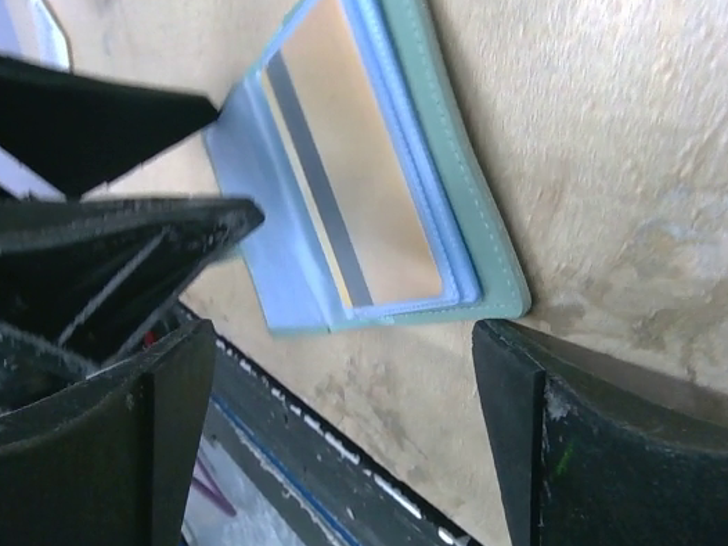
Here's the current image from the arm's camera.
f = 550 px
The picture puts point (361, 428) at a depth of 9 in.
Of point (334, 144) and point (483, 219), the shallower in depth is point (483, 219).
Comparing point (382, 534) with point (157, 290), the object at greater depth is point (382, 534).
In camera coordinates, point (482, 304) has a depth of 6 in.
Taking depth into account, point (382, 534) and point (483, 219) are 7 in apart.
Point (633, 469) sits 3 in from the camera.
